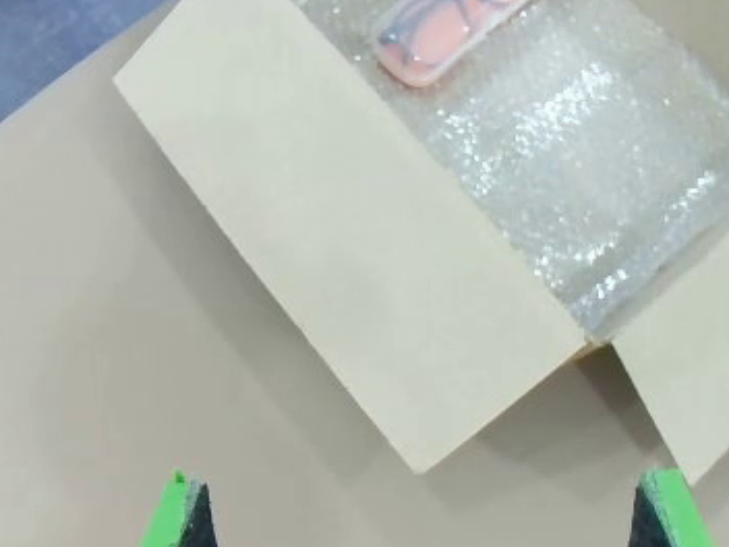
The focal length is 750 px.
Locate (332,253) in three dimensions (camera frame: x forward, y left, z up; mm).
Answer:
(444, 19, 12)

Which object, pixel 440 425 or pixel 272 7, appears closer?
pixel 440 425

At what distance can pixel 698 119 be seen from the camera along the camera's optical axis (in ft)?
1.73

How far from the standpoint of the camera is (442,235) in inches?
16.56

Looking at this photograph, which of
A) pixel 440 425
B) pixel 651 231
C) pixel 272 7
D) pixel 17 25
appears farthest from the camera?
pixel 17 25

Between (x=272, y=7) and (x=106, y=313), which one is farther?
(x=106, y=313)

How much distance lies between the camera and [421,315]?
1.402ft

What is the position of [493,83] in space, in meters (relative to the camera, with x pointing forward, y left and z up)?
(0.535, -0.095, 0.140)

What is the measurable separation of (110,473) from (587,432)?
32.3 cm

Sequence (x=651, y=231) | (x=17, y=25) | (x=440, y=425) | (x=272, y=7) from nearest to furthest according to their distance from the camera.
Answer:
(x=440, y=425) < (x=272, y=7) < (x=651, y=231) < (x=17, y=25)

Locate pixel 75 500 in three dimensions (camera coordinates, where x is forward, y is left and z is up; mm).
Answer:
(473, 199, -154)

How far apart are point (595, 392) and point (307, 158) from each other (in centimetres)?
24.6

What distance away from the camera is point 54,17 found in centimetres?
161.3

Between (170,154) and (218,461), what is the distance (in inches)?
8.04

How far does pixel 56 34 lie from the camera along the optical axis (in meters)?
1.60

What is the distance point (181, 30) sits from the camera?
18.92 inches

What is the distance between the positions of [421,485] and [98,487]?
219 mm

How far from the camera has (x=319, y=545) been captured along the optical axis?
0.47 metres

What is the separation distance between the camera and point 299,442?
48.2 cm

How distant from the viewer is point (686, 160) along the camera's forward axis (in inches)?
20.36

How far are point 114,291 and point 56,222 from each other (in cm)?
7.2

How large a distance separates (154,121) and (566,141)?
290 mm
